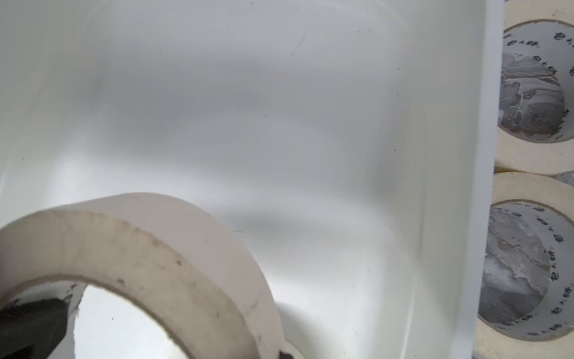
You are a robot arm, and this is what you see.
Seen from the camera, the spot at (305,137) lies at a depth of 0.273 m.
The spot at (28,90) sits 0.244 m from the camera.
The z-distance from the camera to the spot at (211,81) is 0.284 m.
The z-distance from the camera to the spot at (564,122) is 0.271 m.
